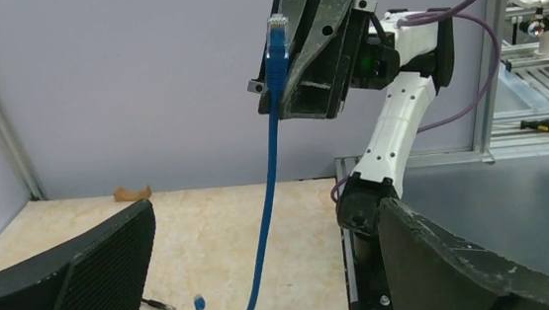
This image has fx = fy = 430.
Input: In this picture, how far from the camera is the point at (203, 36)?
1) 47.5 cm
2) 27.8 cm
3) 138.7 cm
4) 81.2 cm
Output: 4) 81.2 cm
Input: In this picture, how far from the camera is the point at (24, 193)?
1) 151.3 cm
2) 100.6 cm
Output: 2) 100.6 cm
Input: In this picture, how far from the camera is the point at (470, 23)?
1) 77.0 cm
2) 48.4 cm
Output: 1) 77.0 cm
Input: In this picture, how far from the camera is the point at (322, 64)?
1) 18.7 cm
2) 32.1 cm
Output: 2) 32.1 cm
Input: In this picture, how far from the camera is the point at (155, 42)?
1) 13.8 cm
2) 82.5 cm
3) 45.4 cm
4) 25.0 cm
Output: 2) 82.5 cm
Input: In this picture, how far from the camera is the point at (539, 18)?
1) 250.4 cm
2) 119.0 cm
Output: 2) 119.0 cm
